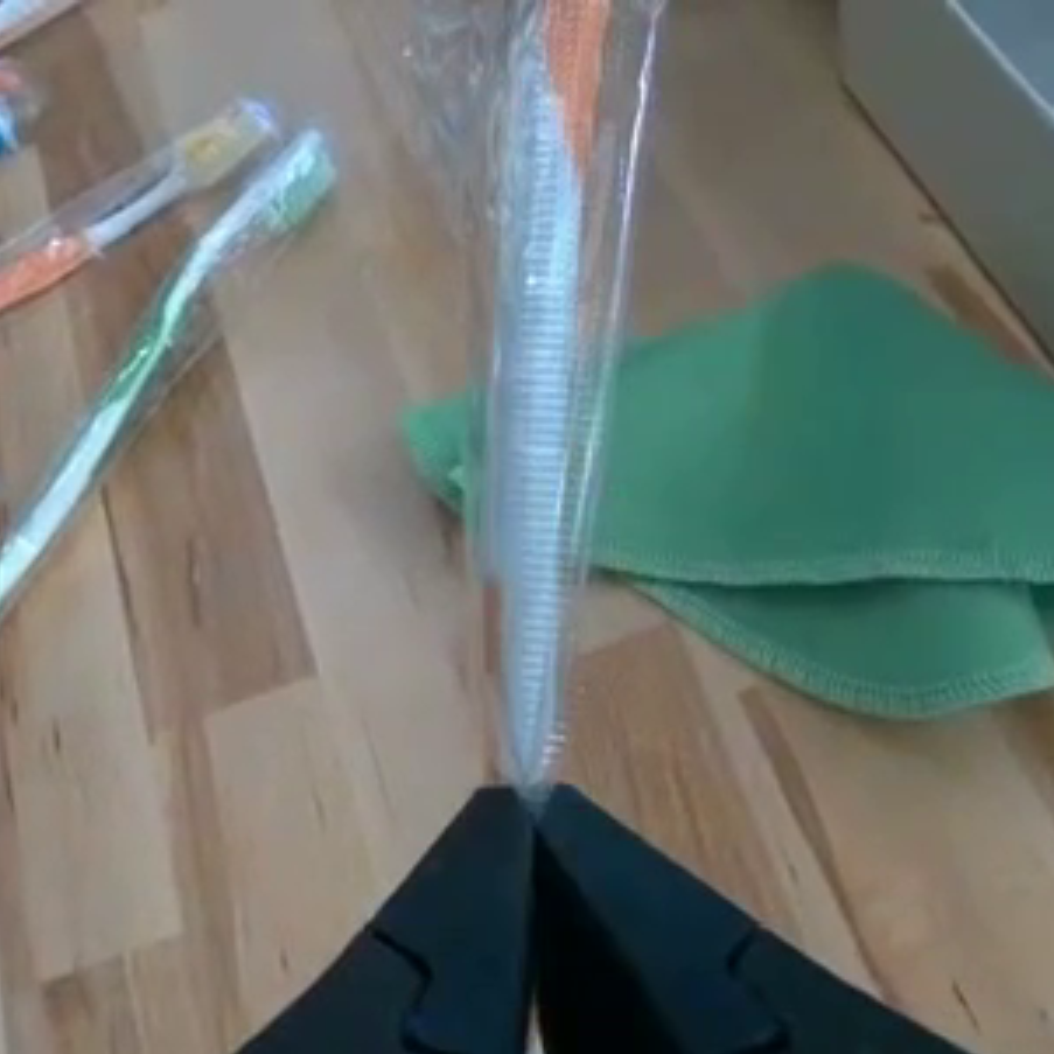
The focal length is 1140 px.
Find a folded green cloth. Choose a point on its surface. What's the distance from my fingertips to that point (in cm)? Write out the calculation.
Where the fingertips would meet: at (542, 823), depth ≈ 10.9 cm
Folded green cloth: at (884, 491), depth ≈ 24.2 cm
Forward = object depth - fingertip depth = 24.2 - 10.9 = 13.3 cm
Right of the fingertips ≈ 8.6 cm
Down from the fingertips ≈ -4.8 cm
Distance = √(forward² + right² + down²) = √(13.3² + 8.6² + (-4.8)²) = 16.5 cm
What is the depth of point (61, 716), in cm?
28.0
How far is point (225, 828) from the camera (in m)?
0.259
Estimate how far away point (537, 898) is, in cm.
8.5
